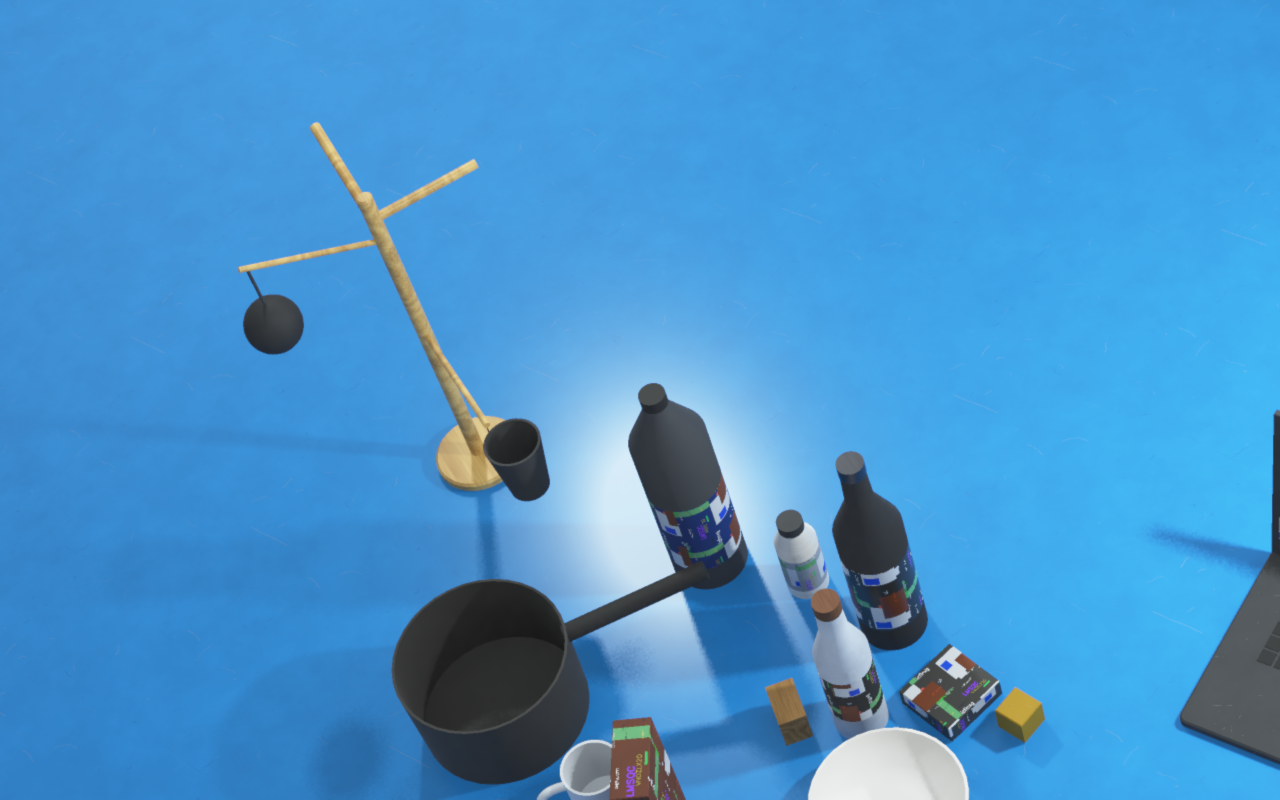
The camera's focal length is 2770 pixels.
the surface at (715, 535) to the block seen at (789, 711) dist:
0.23 metres
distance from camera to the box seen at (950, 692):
2.98 metres
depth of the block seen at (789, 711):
2.99 metres
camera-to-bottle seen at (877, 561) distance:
2.93 metres
